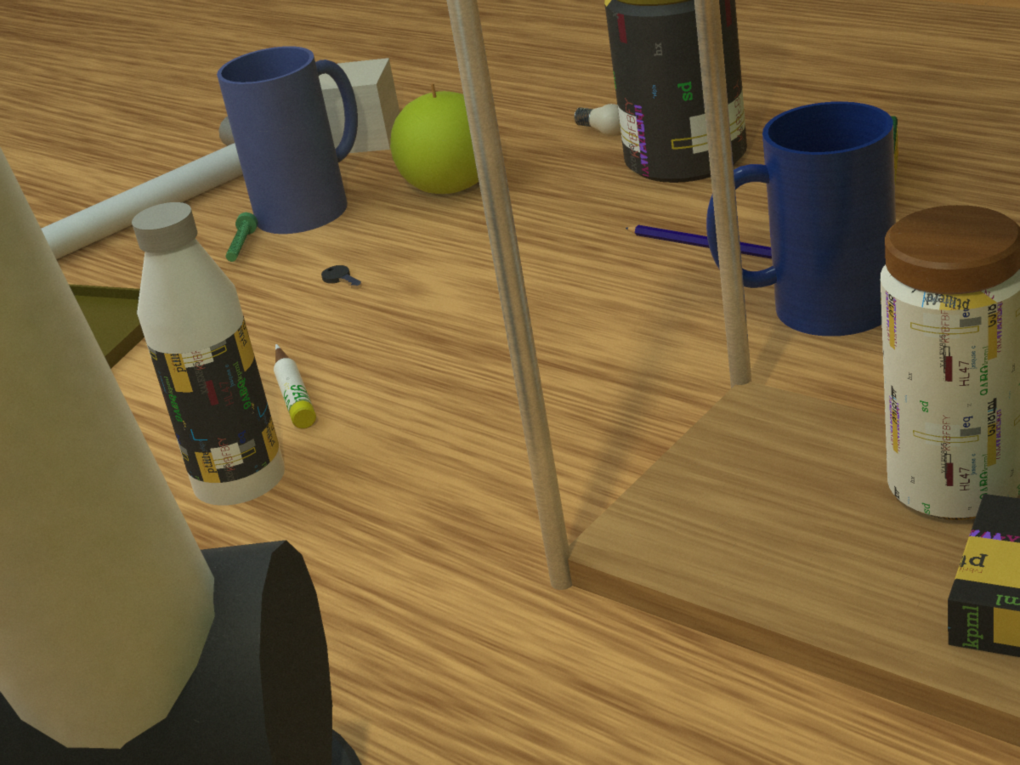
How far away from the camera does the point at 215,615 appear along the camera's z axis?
53.9 cm

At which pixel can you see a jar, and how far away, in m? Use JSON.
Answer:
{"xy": [952, 359], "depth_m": 0.677}

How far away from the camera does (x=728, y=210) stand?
31.43 inches

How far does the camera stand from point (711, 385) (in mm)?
886

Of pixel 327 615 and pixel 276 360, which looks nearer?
pixel 327 615

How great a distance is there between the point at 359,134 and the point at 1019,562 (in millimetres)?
718

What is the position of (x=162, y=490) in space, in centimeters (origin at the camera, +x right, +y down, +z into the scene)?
(-11.0, 3.4, 50.5)

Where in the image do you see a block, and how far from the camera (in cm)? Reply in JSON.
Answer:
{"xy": [369, 103], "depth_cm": 122.4}

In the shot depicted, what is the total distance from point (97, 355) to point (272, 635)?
5.26 inches

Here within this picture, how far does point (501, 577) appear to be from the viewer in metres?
0.770

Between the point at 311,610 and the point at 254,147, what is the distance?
0.567 m

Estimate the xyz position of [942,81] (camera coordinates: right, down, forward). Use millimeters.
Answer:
(323, -225, 1192)

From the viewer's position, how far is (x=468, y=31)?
2.005 feet

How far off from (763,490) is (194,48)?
945 millimetres

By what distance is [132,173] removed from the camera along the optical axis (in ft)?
4.205

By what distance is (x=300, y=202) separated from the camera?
3.698 ft

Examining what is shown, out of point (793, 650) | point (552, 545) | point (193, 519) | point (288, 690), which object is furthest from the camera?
point (193, 519)

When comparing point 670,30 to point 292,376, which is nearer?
point 292,376

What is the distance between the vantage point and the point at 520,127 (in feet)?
4.071
